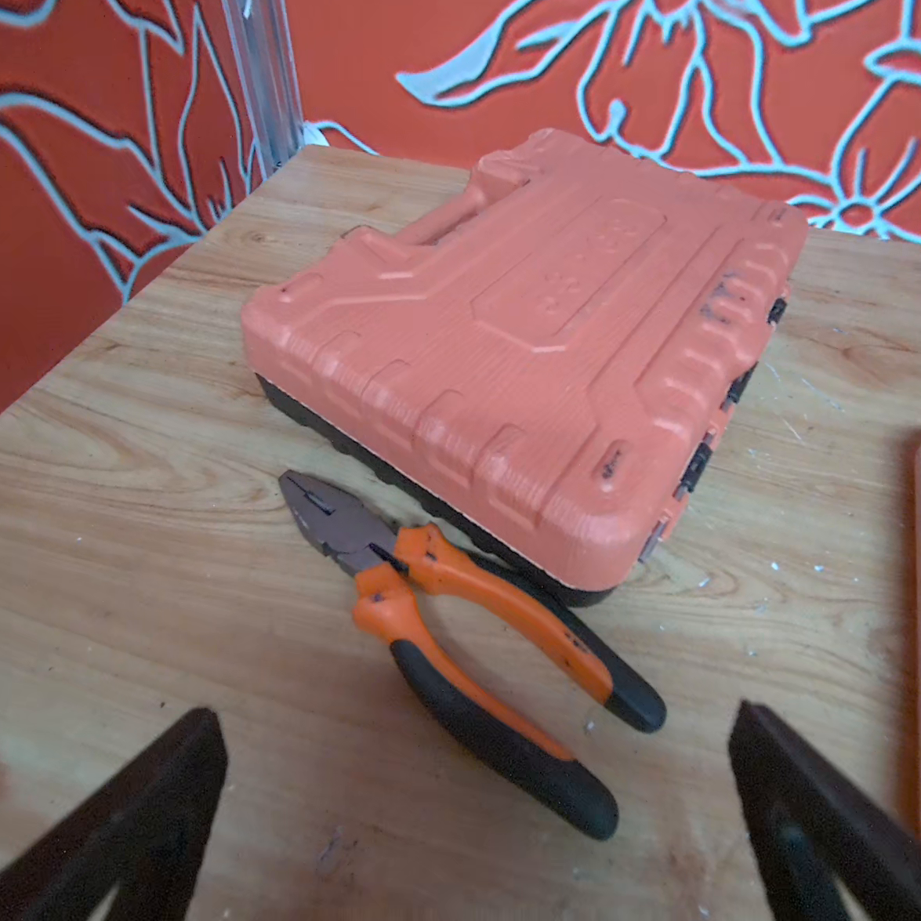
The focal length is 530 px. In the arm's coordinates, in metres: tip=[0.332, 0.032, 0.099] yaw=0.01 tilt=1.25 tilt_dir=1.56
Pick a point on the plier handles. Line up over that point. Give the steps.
Plier handles: pixel (476, 712)
Where the gripper would land: (459, 834)
Gap right in the image ≈ 0.004 m
Gap up in the image ≈ 0.026 m
Image right, in the arm's axes = (cos(yaw), sin(yaw)) = (cos(0.01), sin(0.01)) = (1.000, 0.010)
Image up, in the arm's axes = (-sin(yaw), cos(yaw)) = (-0.010, 1.000)
Move = gap right × image right + gap up × image up = 0.004 × (1.000, 0.010) + 0.026 × (-0.010, 1.000) = (0.004, 0.026) m
Target = tip + move = (0.332, 0.032) + (0.004, 0.026) = (0.336, 0.058) m
Length of the move = √(0.004² + 0.026²) = 0.026 m
Lined up before the move (within 0.02 m)? 0.026 ≥ 0.02, so no
